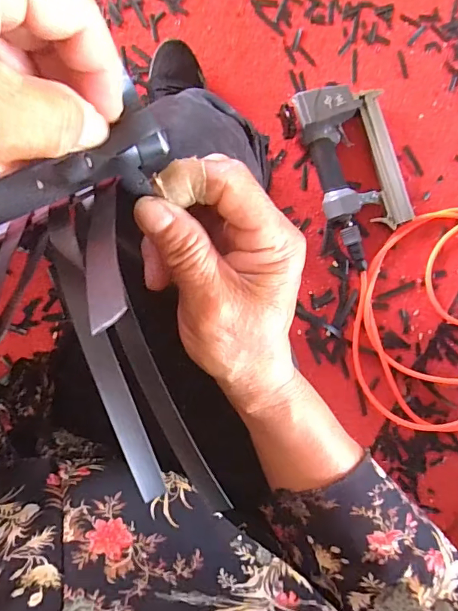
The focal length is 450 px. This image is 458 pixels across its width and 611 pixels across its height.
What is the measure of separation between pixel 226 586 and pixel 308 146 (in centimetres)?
63.2

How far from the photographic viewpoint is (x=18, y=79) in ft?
0.38

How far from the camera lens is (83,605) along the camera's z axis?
0.17 meters

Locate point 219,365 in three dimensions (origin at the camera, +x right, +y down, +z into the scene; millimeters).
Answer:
(-4, 26, 195)

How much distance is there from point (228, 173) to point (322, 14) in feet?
2.38

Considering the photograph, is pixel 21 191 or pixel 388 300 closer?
pixel 21 191

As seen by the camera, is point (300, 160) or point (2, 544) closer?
point (2, 544)

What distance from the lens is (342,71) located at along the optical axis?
746mm

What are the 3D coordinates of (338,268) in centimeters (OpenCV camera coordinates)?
(18.1, -6.1, 74.1)

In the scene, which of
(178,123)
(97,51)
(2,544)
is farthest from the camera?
(178,123)

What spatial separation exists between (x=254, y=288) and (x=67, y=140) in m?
0.09

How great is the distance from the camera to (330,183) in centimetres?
71.5

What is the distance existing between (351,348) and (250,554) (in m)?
0.56

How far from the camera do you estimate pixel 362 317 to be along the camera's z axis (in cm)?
73.6

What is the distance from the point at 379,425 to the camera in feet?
2.46

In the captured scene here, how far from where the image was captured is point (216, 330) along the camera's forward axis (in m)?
0.18

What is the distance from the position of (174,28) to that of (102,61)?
2.214 ft

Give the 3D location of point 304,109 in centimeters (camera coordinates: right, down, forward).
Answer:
(11.4, -29.5, 67.3)

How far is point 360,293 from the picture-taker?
0.74 meters

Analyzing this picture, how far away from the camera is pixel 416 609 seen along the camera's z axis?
0.707 feet

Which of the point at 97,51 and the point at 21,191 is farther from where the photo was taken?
the point at 21,191

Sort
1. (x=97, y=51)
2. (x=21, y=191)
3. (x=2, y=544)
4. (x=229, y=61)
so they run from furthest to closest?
(x=229, y=61), (x=2, y=544), (x=21, y=191), (x=97, y=51)

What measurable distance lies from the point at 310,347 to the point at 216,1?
57.5 cm
